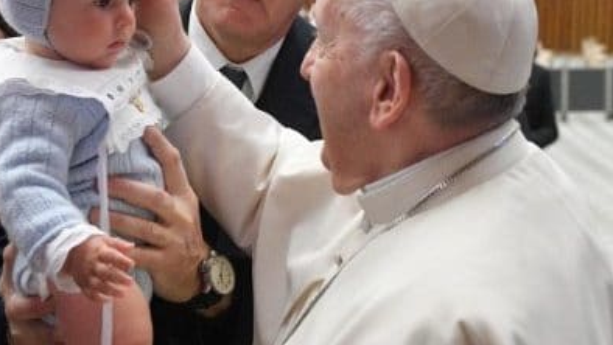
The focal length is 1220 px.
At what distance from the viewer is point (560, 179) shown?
2.02m

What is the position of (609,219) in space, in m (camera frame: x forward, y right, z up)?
(11.87, 2.91, -0.46)

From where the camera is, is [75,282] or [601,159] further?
[601,159]

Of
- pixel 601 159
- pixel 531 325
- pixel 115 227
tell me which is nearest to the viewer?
pixel 531 325

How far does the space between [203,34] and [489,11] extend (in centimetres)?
98

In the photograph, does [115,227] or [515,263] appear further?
[115,227]

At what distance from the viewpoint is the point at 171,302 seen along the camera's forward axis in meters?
2.38

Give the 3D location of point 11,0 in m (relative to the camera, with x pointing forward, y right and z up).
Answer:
(2.03, -0.49, 0.29)

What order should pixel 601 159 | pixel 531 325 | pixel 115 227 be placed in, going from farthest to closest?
1. pixel 601 159
2. pixel 115 227
3. pixel 531 325

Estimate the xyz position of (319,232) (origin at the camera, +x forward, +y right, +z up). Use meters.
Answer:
(2.34, 0.03, -0.11)

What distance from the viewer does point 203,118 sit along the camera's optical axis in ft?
7.79

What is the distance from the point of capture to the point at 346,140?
199 centimetres

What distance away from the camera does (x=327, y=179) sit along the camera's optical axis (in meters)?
2.36

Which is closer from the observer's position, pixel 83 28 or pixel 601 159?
pixel 83 28

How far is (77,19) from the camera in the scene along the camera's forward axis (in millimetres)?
2039

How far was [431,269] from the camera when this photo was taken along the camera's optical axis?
5.87 feet

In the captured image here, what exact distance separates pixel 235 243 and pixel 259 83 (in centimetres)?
44

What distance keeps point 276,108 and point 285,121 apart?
0.12ft

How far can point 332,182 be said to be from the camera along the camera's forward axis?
2.15 m

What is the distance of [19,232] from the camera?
6.17 ft

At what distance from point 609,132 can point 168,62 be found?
53.0ft

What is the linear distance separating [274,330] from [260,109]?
0.57m

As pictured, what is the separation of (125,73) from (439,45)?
0.58 meters
